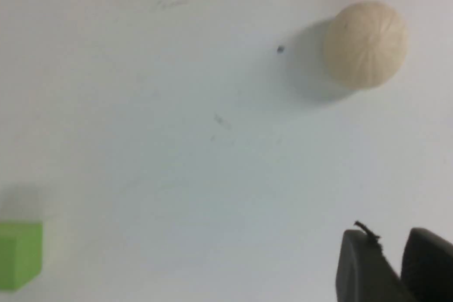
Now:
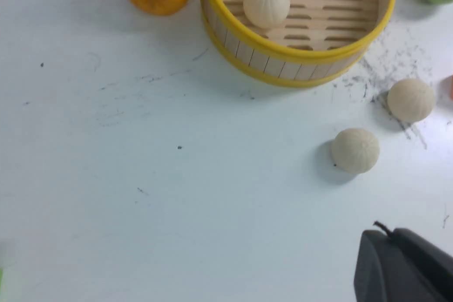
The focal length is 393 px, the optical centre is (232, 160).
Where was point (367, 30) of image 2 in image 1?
out of view
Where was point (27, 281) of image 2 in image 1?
[74, 237]
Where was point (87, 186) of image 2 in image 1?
[142, 112]
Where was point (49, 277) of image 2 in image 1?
[102, 234]
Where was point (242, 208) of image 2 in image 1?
[369, 156]
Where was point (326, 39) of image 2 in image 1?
out of view
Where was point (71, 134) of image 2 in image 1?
[113, 29]
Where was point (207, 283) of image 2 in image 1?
[309, 258]
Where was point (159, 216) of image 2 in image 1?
[244, 161]
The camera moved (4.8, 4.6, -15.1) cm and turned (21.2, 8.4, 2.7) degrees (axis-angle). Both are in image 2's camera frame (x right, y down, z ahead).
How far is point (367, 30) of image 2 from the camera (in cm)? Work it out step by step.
In image 1: out of view, so can't triangulate
Estimated depth ~ 47.6 cm
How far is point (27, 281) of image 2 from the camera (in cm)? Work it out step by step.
In image 1: (74, 237)
Lens distortion: small
Without the rotation = (74, 237) rotated by (-21.2, -8.4, -2.7) degrees = (-25, 435)
Disparity in y = 435 - 281 = 154 px
Pixels from centre = 435 - 160 = 275 px
Depth = (focal length * move down - pixels from centre * move ahead) / disparity = (393 * 4.6 - 275 * (-15.1)) / 154 = (1807.8 - (-4152.5)) / 154 = 5960.3 / 154 = 38.7 cm
